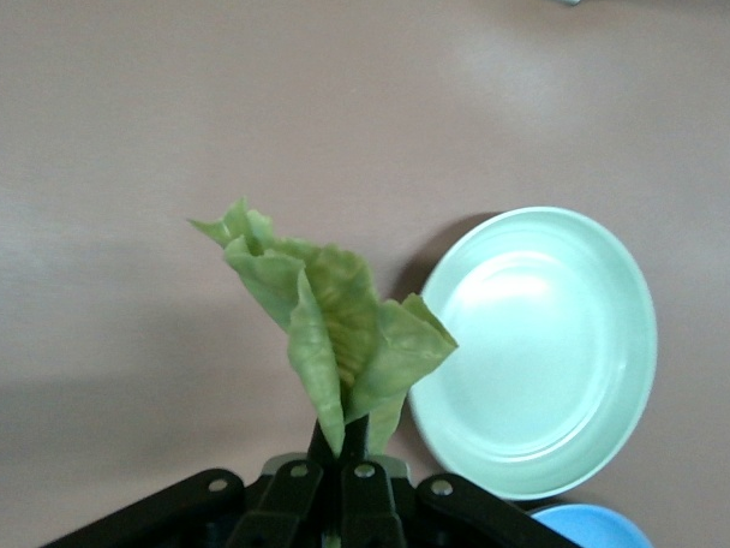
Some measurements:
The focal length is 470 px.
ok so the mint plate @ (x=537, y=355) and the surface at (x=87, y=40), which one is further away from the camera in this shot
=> The mint plate @ (x=537, y=355)
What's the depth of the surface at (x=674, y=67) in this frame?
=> ~14.7 in
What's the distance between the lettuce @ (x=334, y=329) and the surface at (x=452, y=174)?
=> ~8.3 in
